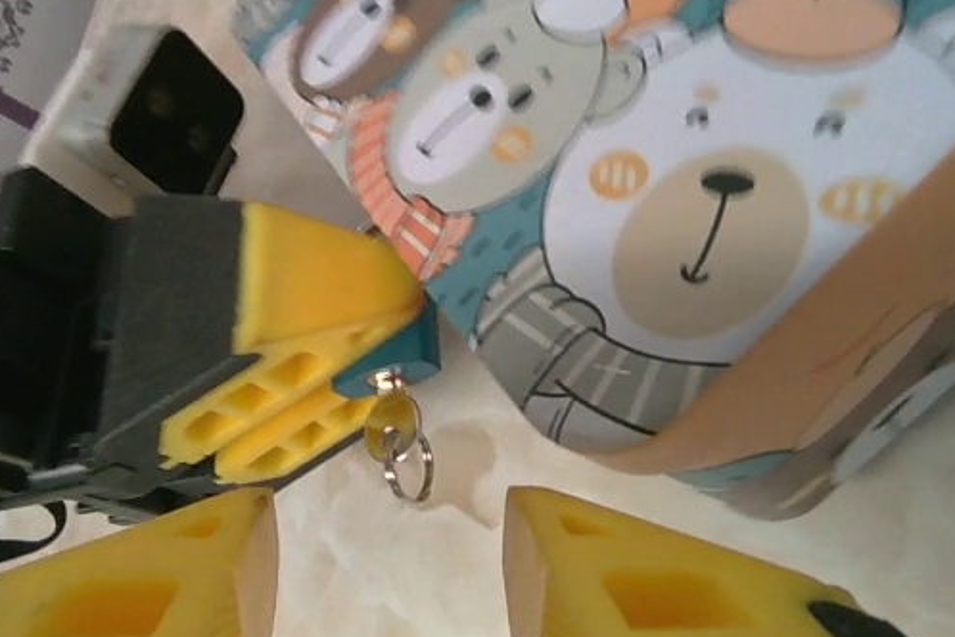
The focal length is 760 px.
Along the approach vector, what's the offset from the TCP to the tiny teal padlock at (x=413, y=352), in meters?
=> 0.065 m along the approach axis.
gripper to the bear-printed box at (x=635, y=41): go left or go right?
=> Pretty sure it's right.
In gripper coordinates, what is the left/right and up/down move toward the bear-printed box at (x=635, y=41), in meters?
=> Move 0.039 m right and 0.049 m up.
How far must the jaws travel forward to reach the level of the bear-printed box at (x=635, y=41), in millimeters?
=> I'd say 51 mm.
